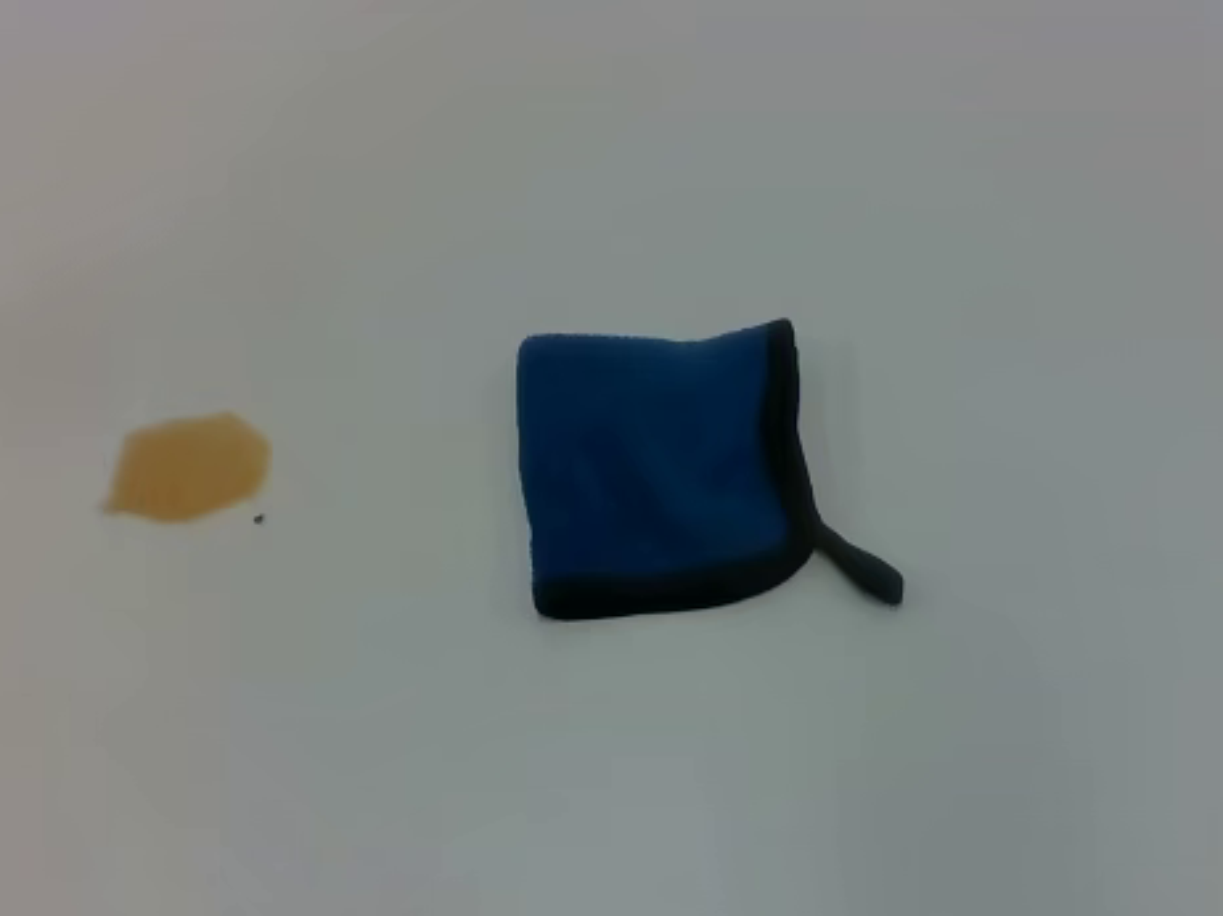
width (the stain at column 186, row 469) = 6 cm
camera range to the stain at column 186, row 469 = 61 cm
